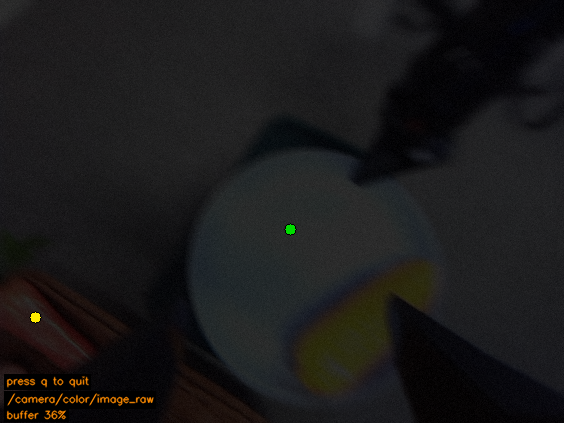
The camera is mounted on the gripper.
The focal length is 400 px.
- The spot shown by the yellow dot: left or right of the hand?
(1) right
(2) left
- (2)
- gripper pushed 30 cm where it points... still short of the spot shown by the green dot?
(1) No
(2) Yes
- (1)
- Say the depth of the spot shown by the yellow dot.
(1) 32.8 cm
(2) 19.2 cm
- (1)
